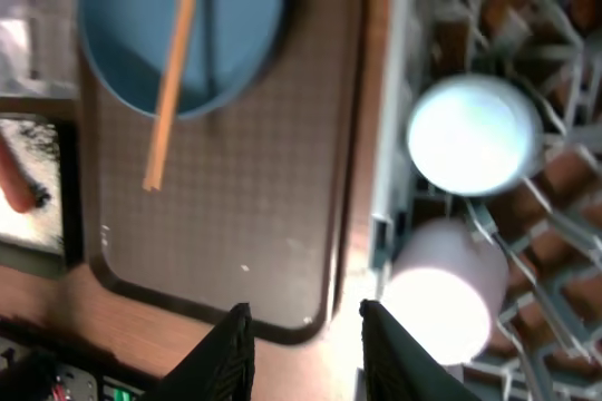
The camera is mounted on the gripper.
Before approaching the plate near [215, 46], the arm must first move 3.1 inches left and 2.4 inches up.
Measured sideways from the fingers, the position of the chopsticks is 4.2 inches left.
